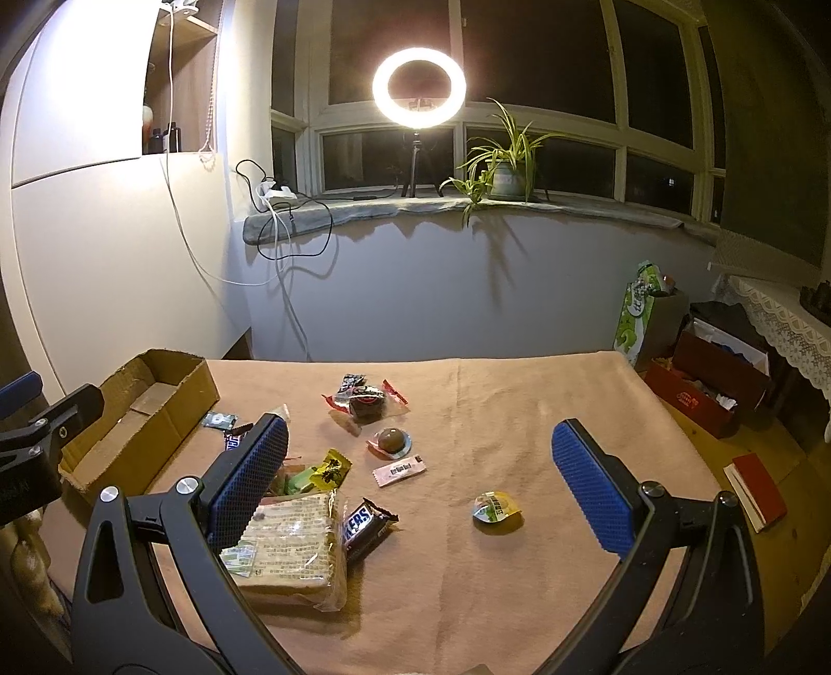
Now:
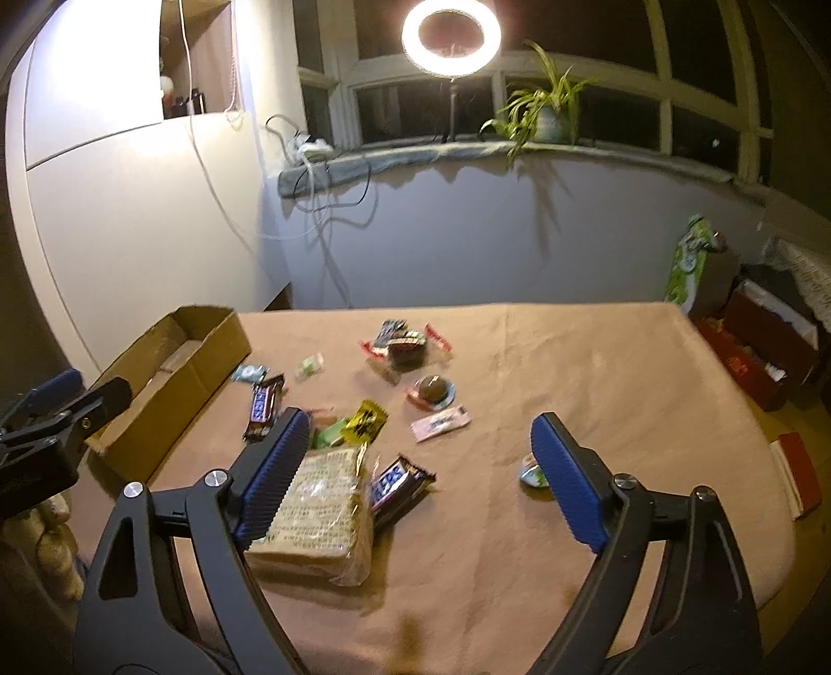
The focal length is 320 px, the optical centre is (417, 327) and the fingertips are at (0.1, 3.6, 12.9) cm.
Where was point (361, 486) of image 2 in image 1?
[334, 526]
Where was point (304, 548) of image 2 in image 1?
[289, 579]
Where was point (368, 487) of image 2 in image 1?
[340, 526]
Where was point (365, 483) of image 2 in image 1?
[337, 523]
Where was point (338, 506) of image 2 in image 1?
[316, 543]
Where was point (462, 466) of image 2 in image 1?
[421, 507]
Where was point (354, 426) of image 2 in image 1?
[322, 473]
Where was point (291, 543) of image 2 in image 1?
[276, 576]
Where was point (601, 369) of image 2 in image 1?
[547, 418]
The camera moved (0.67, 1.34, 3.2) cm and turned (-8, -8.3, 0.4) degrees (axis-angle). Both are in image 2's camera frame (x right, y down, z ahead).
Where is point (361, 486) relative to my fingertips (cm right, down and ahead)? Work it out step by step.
Match in image 1: (334, 526)
Lens distortion: too large to triangulate
Depth by eye ≈ 17.6 cm
Right of the camera ≈ -3.5 cm
Down from the camera ≈ 9.8 cm
From the fingertips = (right, down, depth) - fingertips = (-3.5, 9.8, 17.6) - (0.1, 3.6, 12.9) = (-3.6, 6.2, 4.7) cm
Would closing now pinch that exact spot? no
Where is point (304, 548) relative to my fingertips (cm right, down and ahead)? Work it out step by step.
Match in image 1: (289, 579)
Lens distortion: too large to triangulate
Depth by eye ≈ 13.8 cm
Right of the camera ≈ -6.3 cm
Down from the camera ≈ 12.3 cm
From the fingertips = (right, down, depth) - fingertips = (-6.3, 12.3, 13.8) - (0.1, 3.6, 12.9) = (-6.4, 8.7, 0.9) cm
Would closing now pinch that exact spot? no
